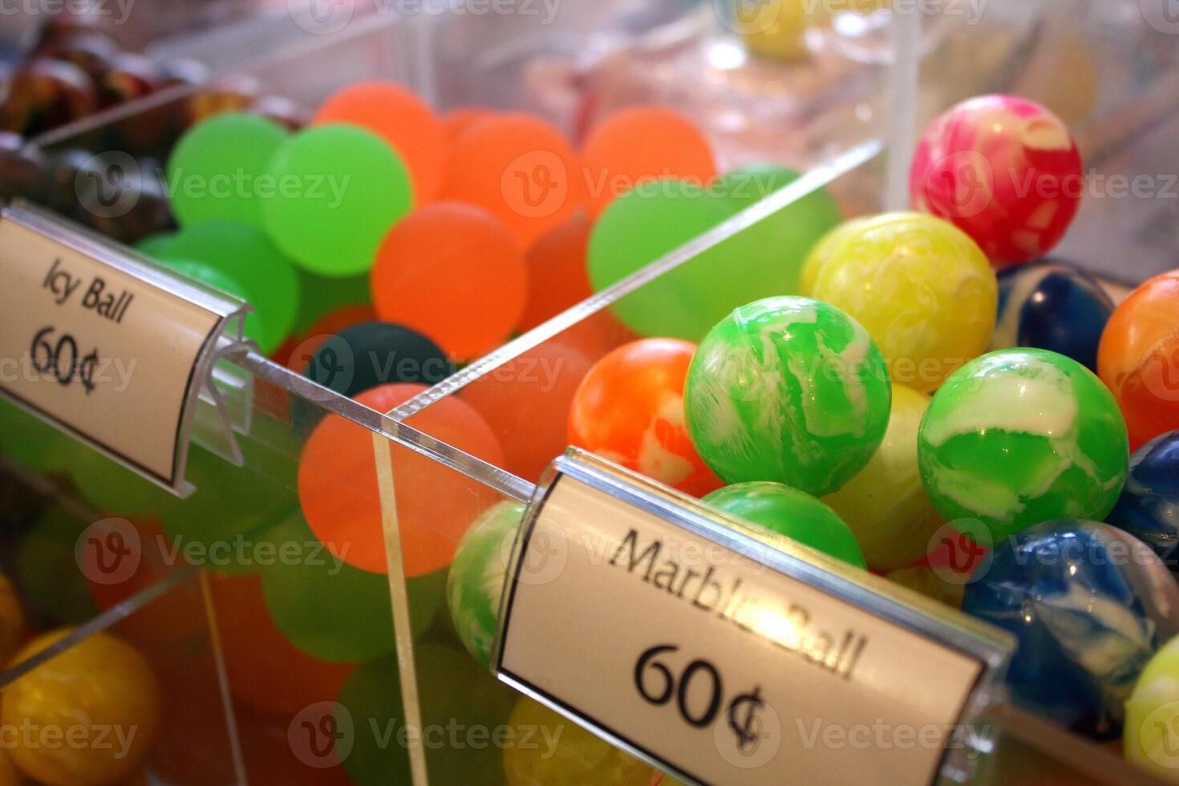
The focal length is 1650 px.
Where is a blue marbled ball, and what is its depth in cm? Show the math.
Pixel: (1051, 310)
Endpoints: (998, 295), (1105, 324)
Size in the image = √((1105 - 998)² + (324 - 295)²) = 111 px
Actual size ≈ 2.8 cm
Depth = focal length · actual size / size in the image = 1650 · 2.8 / 111 = 41.6 cm
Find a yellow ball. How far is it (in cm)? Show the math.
Pixel: (913, 293)
Endpoints: (843, 233), (982, 351)
Size in the image = √((982 - 843)² + (351 - 233)²) = 182 px
Actual size ≈ 4.4 cm
Depth = focal length · actual size / size in the image = 1650 · 4.4 / 182 = 39.9 cm
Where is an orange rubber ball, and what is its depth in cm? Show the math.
Pixel: (414, 484)
Endpoints: (303, 510), (501, 451)
Size in the image = √((501 - 303)² + (510 - 451)²) = 207 px
Actual size ≈ 4.7 cm
Depth = focal length · actual size / size in the image = 1650 · 4.7 / 207 = 37.5 cm
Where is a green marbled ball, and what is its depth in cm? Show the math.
Pixel: (1023, 443)
Endpoints: (917, 446), (1128, 439)
Size in the image = √((1128 - 917)² + (446 - 439)²) = 211 px
Actual size ≈ 4.4 cm
Depth = focal length · actual size / size in the image = 1650 · 4.4 / 211 = 34.4 cm
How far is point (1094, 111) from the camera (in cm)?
50.2
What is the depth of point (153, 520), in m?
0.441
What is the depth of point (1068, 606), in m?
0.317
